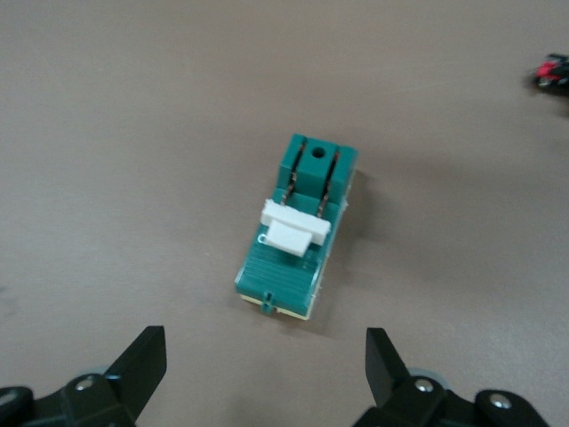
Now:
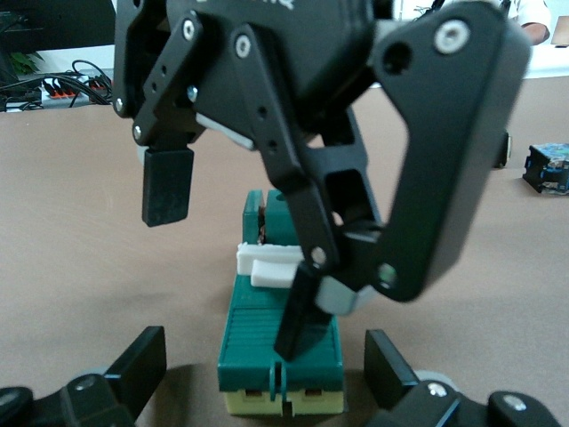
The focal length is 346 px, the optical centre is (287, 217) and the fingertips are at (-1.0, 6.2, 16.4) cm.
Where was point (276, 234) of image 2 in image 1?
[306, 185]
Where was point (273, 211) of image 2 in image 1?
[305, 171]
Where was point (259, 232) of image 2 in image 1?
[289, 182]
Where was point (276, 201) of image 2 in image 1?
[312, 158]
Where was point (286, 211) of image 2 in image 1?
[317, 173]
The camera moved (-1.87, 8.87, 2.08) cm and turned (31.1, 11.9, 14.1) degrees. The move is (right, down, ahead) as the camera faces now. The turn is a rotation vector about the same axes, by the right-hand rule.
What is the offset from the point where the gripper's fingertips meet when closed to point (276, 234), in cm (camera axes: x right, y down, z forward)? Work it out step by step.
In image 1: (306, 185)
Lens distortion: small
Without the rotation = (306, 185) rotated by (-31.1, -11.9, -14.1) degrees = (247, 389)
Disparity in y = 389 - 234 = 155 px
Pixels from centre = 389 - 217 = 172 px
Depth = (focal length * move down - pixels from centre * move ahead) / disparity = (346 * 8.87 - 172 * 2.08) / 155 = (3069.02 - 357.76) / 155 = 2711.26 / 155 = 17.5 cm
Right of the camera = (x - centre x) * depth / focal length = (276 - 287) * 17.5 / 346 = -0.6 cm
Down from the camera = (y - centre y) * depth / focal length = (234 - 217) * 17.5 / 346 = 0.9 cm
From the fingertips = (right, down, depth) - fingertips = (-0.6, 0.9, 17.5) - (-1.0, 6.2, 16.4) = (0.4, -5.3, 1.1) cm
Would closing now pinch that exact spot? no
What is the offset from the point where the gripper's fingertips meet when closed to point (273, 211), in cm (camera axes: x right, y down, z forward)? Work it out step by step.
In image 1: (305, 171)
Lens distortion: small
Without the rotation = (305, 171) rotated by (-31.1, -11.9, -14.1) degrees = (242, 373)
Disparity in y = 373 - 211 = 162 px
Pixels from centre = 373 - 217 = 156 px
Depth = (focal length * move down - pixels from centre * move ahead) / disparity = (346 * 8.87 - 156 * 2.08) / 162 = (3069.02 - 324.48) / 162 = 2744.54 / 162 = 16.9 cm
Right of the camera = (x - centre x) * depth / focal length = (273 - 287) * 16.9 / 346 = -0.7 cm
Down from the camera = (y - centre y) * depth / focal length = (211 - 217) * 16.9 / 346 = -0.3 cm
From the fingertips = (right, down, depth) - fingertips = (-0.7, -0.3, 16.9) - (-1.0, 6.2, 16.4) = (0.3, -6.5, 0.5) cm
Would closing now pinch that exact spot? no
